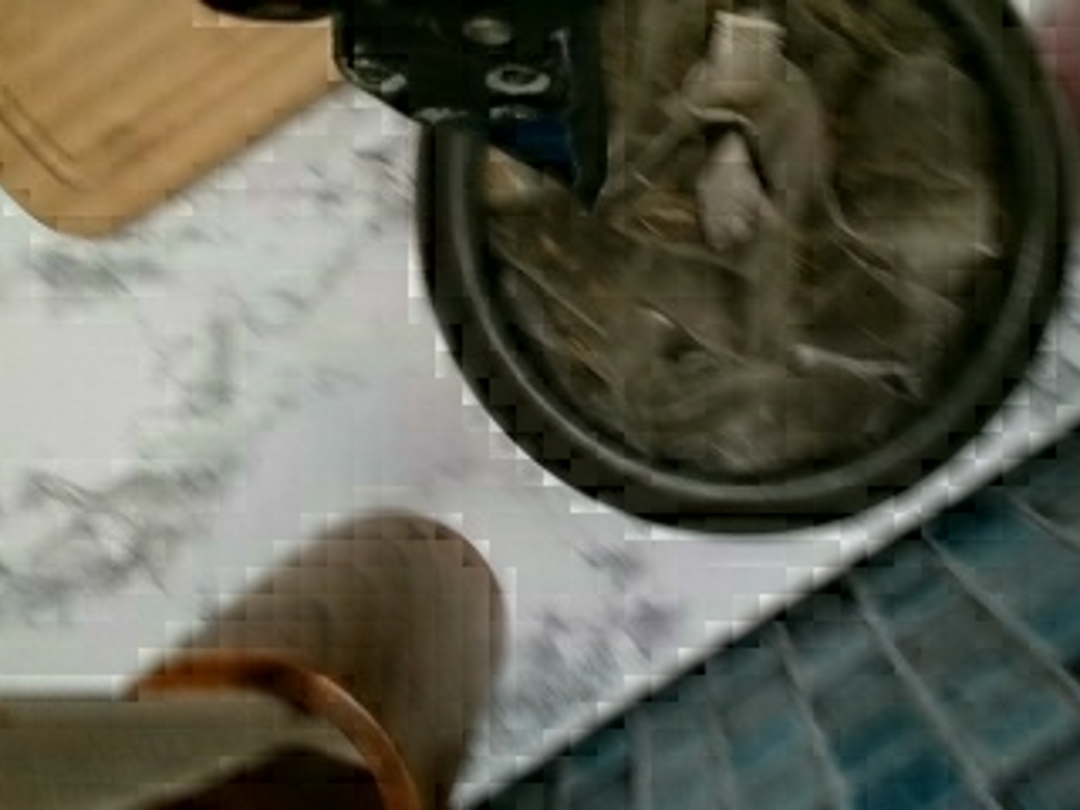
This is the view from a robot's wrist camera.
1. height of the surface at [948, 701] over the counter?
10.5 cm
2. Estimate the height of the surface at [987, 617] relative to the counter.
7.5 cm
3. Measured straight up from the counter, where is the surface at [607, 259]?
14.4 cm
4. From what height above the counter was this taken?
38.5 cm
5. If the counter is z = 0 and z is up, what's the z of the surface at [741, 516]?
14.3 cm
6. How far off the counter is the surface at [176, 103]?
1.8 cm
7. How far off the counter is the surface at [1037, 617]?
9.1 cm
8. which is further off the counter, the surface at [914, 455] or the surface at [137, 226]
the surface at [914, 455]
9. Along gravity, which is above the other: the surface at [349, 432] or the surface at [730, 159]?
the surface at [730, 159]
